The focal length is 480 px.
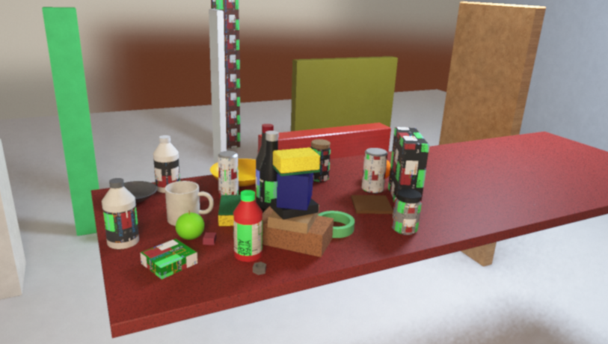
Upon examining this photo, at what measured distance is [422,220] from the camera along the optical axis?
1.247 m

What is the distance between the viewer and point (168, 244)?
3.390 feet

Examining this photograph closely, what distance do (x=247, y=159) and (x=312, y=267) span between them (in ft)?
1.937

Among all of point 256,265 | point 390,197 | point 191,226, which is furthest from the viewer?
point 390,197

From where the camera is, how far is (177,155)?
134.2 centimetres

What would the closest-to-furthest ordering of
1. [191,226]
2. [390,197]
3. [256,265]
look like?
[256,265], [191,226], [390,197]

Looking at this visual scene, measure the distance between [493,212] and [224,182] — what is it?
2.430 feet

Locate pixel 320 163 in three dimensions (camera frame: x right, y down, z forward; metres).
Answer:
(0.049, -0.026, 1.435)

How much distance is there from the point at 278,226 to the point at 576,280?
211.9 centimetres

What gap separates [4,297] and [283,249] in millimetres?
1759

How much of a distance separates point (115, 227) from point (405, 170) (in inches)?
28.56

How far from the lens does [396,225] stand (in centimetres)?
117.1

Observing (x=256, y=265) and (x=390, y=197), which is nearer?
(x=256, y=265)

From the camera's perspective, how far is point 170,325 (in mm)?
2052

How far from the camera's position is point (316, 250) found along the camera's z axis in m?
1.057

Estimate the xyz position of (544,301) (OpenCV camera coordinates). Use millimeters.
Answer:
(1168, 628, 2323)

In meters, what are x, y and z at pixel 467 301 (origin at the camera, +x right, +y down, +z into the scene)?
(0.789, 0.622, 2.299)

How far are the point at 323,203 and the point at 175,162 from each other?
431mm

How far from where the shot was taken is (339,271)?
3.330 feet

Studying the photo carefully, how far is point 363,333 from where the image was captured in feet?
6.731

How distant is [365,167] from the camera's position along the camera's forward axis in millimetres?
1387
